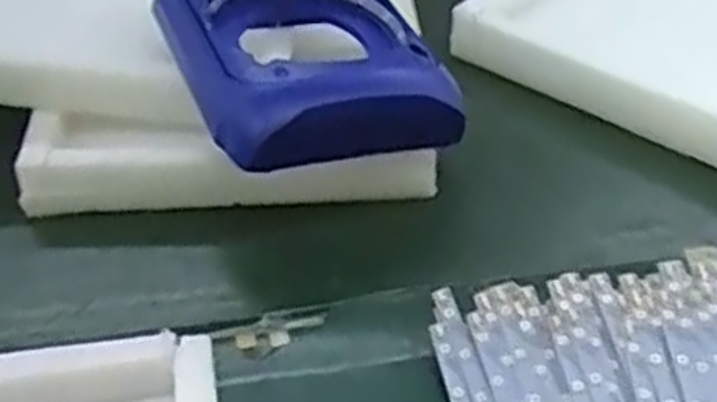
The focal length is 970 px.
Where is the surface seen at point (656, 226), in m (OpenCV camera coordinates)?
(0.211, 0.018, 0.685)

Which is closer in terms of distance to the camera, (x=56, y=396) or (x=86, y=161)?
(x=56, y=396)

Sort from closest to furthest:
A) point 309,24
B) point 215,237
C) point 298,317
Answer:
point 298,317
point 215,237
point 309,24

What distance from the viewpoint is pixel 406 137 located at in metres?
0.650

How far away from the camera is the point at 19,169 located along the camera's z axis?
677mm

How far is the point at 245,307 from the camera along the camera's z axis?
2.016ft

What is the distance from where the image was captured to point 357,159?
649 mm

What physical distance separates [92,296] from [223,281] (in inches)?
3.32

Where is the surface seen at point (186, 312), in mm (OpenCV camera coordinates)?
(-108, 70, 610)

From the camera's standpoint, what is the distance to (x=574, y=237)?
26.94 inches

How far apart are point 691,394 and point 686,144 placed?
278mm

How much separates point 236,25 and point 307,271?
0.716ft

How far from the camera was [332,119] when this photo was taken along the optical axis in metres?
0.610

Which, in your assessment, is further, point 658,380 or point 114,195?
point 114,195

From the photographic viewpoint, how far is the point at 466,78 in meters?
0.824

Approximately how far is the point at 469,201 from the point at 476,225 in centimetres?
2.1

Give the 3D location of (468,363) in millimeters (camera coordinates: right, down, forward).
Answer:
(61, 90, 540)

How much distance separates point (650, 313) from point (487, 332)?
0.092 metres

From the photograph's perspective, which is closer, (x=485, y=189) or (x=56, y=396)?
(x=56, y=396)

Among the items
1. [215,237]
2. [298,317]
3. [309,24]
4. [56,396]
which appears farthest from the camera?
[309,24]

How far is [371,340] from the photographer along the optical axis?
0.570 meters

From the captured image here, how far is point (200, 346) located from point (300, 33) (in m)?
0.331

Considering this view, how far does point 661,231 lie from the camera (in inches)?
26.87
